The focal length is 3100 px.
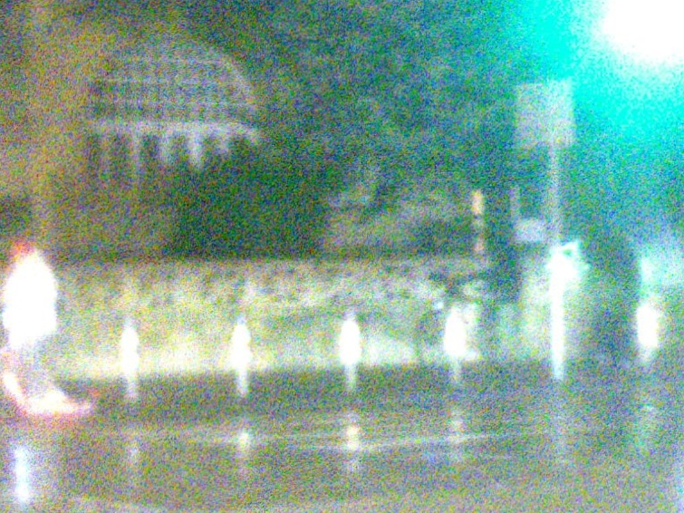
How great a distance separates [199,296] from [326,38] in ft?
14.2

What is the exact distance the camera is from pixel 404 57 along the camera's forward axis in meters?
39.8

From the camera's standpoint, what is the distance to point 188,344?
3628 centimetres

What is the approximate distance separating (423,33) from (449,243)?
8.15 metres

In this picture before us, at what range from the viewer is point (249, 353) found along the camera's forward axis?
33.8 meters

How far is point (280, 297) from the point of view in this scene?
37.5m

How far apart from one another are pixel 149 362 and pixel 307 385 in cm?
500

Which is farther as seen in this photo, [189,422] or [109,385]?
[109,385]

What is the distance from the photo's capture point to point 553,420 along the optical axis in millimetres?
10328

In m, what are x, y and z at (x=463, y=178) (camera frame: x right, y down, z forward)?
(1.53, -0.98, 39.07)

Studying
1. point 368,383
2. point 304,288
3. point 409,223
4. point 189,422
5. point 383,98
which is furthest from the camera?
point 409,223

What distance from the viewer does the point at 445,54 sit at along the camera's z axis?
39328 mm

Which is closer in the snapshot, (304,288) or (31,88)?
(304,288)

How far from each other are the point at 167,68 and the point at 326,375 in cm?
596

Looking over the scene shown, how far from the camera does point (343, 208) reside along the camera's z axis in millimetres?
41860

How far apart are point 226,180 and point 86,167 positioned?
2.22 metres

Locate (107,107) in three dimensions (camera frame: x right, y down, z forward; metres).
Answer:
(-3.04, -1.92, 40.59)

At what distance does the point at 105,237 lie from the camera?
38.2m

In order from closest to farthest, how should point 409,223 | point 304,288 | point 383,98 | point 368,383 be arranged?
point 368,383
point 304,288
point 383,98
point 409,223

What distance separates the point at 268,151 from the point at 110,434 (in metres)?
11.8

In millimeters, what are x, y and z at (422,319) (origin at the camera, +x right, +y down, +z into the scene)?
(1001, 779, 38742)

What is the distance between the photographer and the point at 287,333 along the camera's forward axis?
3737 centimetres
